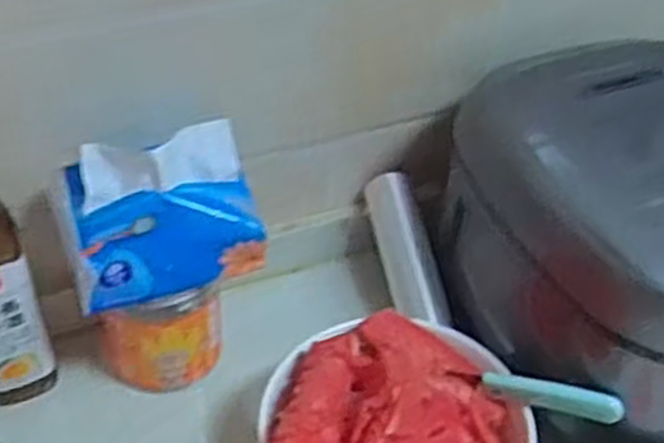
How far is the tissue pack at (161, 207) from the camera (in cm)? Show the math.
Edge pixels: (64, 240), (252, 194)
Actual size ≈ 14.0 cm
Size in pixels = √((252 − 64)² + (240 − 194)²) = 194 px
Focal length ≈ 910 px
Depth = focal length × actual size / size in pixels = 910 × 14.0 / 194 = 65.7 cm
